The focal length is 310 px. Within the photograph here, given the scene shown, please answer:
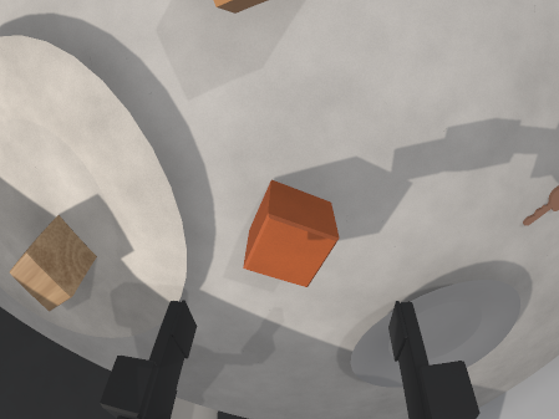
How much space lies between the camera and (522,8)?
11.0 cm

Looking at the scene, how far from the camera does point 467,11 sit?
0.387 ft

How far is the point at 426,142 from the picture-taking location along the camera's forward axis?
0.159 metres

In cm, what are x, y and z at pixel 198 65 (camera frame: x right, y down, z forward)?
(-4.2, -7.2, 14.2)

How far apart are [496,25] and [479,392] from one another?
0.501 meters

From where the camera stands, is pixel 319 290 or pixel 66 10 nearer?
pixel 66 10

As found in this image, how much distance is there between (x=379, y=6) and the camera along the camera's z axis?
123 mm

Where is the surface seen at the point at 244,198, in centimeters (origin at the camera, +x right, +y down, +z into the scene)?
(-2.0, -0.7, 18.2)

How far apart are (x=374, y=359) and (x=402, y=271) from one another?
0.107 metres

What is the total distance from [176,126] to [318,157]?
79 millimetres

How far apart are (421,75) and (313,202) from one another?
91 millimetres

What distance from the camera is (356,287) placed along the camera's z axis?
220 millimetres

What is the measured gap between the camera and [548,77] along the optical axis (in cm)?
12.9

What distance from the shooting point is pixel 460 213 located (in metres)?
0.184

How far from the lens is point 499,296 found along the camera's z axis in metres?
0.212

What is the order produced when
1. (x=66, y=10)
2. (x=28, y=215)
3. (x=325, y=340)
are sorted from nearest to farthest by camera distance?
(x=66, y=10)
(x=28, y=215)
(x=325, y=340)

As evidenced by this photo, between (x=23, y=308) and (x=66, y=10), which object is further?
(x=23, y=308)
